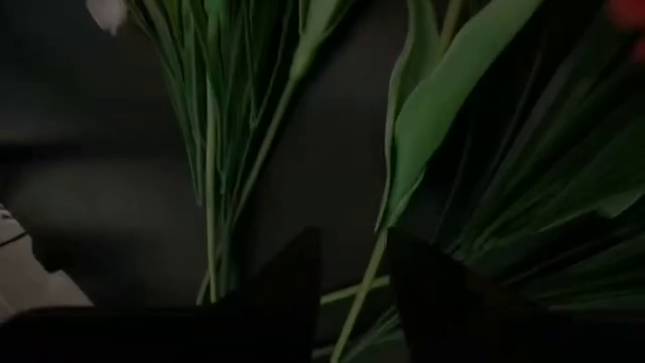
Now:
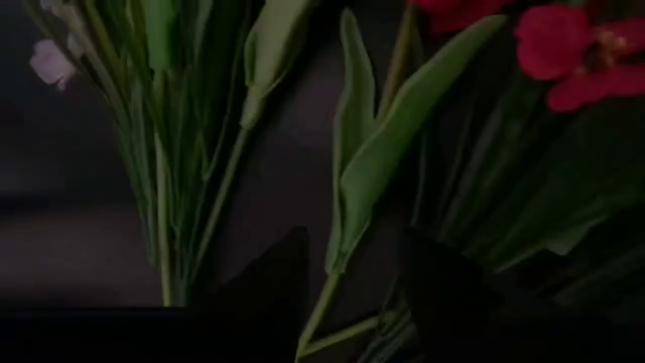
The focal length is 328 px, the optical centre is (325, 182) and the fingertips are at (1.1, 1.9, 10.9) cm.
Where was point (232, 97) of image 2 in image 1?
[283, 46]
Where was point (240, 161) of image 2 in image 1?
[286, 112]
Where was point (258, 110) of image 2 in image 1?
[307, 61]
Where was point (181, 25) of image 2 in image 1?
out of view
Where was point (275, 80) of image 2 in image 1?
[327, 30]
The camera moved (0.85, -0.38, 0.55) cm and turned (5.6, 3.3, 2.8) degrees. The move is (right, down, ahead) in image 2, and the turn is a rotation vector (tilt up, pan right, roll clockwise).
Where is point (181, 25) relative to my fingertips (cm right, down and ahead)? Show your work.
In image 1: out of view, so can't triangulate
Estimated depth ≈ 14.3 cm
Right of the camera = (x − centre x) × depth / focal length = (181 − 325) × 14.3 / 328 = -6.3 cm
Down from the camera = (y − centre y) × depth / focal length = (25 − 182) × 14.3 / 328 = -6.8 cm
Offset = (right, down, depth) − fingertips = (-6.3, -6.8, 14.3) − (1.1, 1.9, 10.9) = (-7.4, -8.7, 3.4) cm
Would the fingertips close on that exact spot? no
